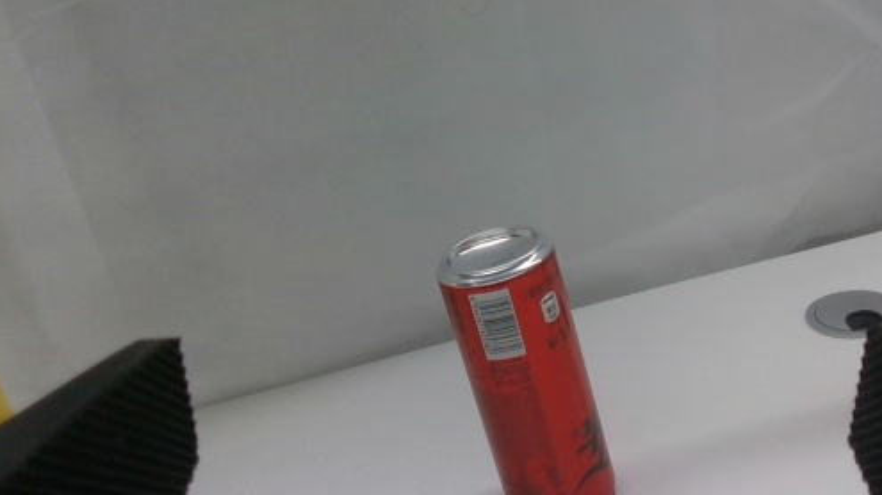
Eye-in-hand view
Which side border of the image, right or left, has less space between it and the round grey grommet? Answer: right
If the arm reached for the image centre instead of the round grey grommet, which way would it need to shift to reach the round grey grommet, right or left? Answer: right
